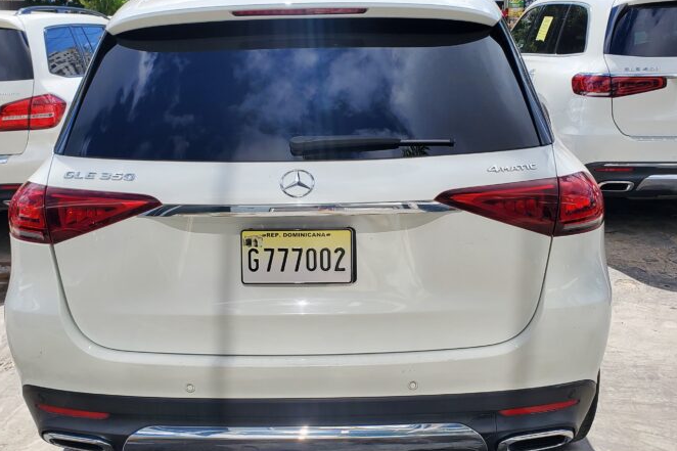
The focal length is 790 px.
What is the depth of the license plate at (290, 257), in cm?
217.0
